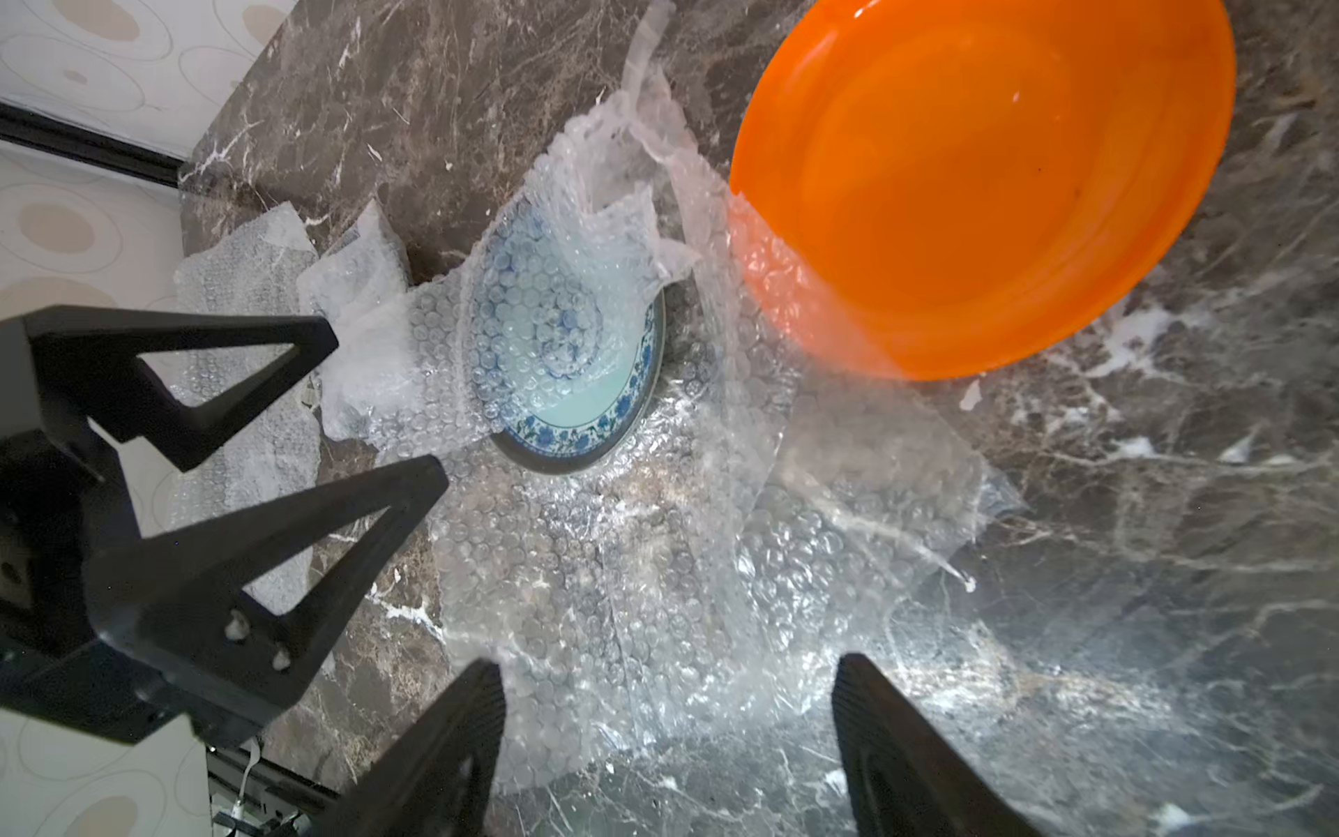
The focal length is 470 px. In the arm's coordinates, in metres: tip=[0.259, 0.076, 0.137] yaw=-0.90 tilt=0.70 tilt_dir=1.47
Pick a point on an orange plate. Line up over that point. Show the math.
Orange plate: at (978, 152)
Where the gripper would land: (822, 540)
Error right in the picture ≈ 0.056 m
Error up in the picture ≈ 0.140 m
Picture right, in the arm's axes = (cos(yaw), sin(yaw)) = (cos(-0.90), sin(-0.90)) = (0.622, -0.783)
Picture up, in the arm's axes = (-sin(yaw), cos(yaw)) = (0.783, 0.622)
Move = error right × picture right + error up × picture up = 0.056 × (0.622, -0.783) + 0.140 × (0.783, 0.622) = (0.144, 0.043) m
Target = tip + move = (0.259, 0.076) + (0.144, 0.043) = (0.403, 0.119) m
Distance to move = √(0.144² + 0.043²) = 0.150 m
Lined up before moving (within 0.02 m)? 0.150 ≥ 0.02, so no
